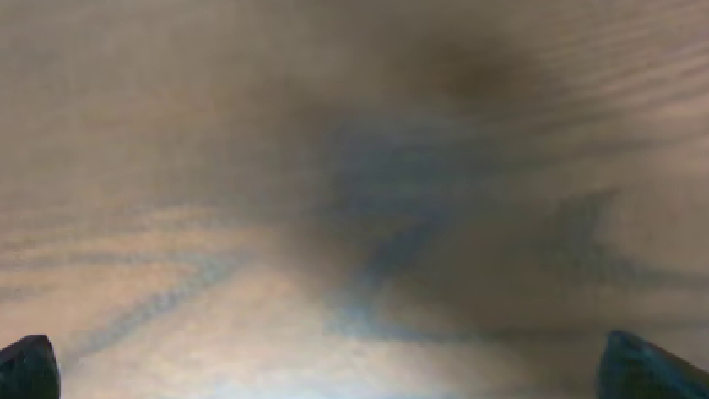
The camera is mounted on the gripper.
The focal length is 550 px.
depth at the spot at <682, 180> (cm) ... 23.6
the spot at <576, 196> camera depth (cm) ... 23.6
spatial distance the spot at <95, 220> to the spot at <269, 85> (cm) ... 10.0
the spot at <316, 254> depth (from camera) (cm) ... 23.4
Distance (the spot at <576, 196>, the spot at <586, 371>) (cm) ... 7.0
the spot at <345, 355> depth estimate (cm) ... 22.5
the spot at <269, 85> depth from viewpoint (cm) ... 25.2
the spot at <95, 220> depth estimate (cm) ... 24.0
